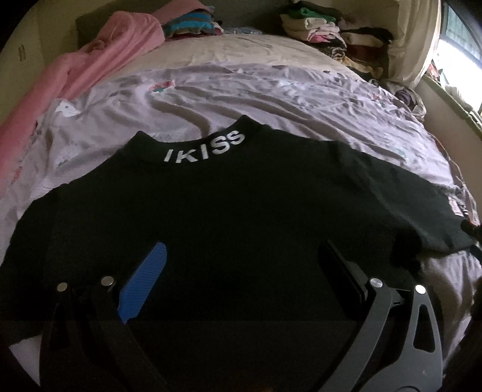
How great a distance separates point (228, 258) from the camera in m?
0.130

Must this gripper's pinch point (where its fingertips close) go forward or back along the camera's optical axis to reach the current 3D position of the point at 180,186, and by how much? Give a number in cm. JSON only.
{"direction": "forward", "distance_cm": 3.3}

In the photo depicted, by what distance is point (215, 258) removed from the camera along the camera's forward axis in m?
0.129

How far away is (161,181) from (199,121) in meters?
0.109

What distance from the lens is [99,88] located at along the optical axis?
0.344m

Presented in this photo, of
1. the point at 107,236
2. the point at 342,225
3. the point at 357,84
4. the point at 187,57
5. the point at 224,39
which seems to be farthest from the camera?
the point at 224,39

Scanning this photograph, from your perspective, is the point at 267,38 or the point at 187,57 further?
the point at 267,38

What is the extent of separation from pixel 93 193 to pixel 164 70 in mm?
402

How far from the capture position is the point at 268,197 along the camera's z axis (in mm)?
162

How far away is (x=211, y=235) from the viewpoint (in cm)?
13.9

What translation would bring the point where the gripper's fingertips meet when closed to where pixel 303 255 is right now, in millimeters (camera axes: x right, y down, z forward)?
(50, 14, 3)

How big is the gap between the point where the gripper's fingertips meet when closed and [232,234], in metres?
0.012

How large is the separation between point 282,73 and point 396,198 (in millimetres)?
369

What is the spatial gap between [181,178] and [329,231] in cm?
14.3

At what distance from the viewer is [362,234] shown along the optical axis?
0.142m

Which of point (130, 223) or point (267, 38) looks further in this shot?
point (267, 38)

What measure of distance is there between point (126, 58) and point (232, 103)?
2.583ft

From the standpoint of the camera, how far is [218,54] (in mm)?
576

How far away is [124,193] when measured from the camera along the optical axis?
15.2cm

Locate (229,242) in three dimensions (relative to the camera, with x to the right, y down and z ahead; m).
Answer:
(-0.008, 0.038, 0.137)

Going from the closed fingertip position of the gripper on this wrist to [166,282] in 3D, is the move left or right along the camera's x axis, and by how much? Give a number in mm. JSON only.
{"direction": "left", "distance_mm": 53}

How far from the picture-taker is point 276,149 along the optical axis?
0.196 metres

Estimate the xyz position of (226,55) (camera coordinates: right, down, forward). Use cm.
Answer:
(-5.6, -51.3, 56.2)

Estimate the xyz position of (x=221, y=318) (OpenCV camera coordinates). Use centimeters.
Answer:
(-1.3, 8.4, 10.3)

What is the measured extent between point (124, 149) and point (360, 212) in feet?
0.852

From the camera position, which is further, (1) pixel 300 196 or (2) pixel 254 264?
(1) pixel 300 196

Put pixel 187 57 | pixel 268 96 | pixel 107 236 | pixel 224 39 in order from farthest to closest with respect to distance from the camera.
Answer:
pixel 224 39, pixel 187 57, pixel 268 96, pixel 107 236
